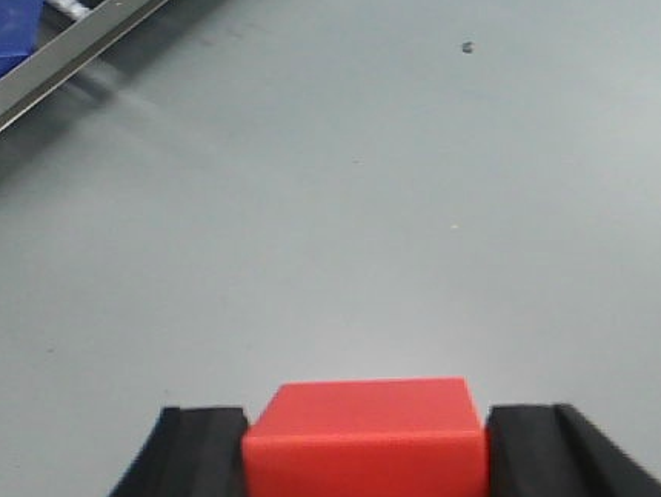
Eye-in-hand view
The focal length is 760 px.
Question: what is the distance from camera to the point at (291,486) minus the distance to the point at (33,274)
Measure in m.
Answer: Approx. -1.27 m.

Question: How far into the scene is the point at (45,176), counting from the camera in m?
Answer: Approx. 1.55 m.

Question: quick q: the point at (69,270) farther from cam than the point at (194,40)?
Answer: No.

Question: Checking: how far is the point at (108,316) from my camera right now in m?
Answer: Approx. 1.16 m.

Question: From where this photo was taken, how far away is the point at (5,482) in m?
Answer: Approx. 1.17 m.

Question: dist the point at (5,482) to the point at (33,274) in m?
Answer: Approx. 0.37 m.

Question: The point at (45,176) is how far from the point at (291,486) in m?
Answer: Approx. 1.56 m.

